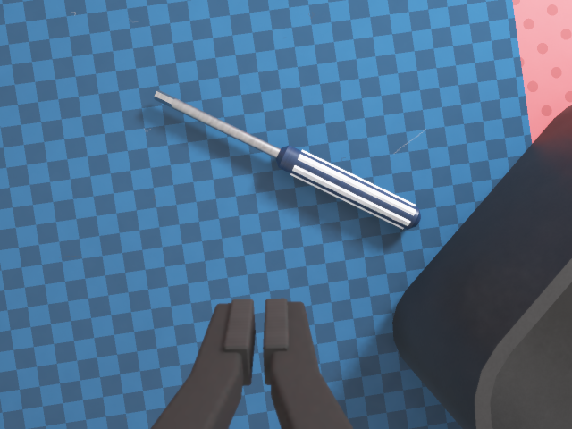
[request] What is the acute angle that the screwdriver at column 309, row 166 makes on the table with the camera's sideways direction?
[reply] about 26°
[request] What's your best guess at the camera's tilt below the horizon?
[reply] about 88°
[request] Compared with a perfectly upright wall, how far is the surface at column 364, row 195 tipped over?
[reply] about 82°
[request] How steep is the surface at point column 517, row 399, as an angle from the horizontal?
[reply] about 0°
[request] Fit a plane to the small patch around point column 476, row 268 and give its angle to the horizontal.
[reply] about 90°
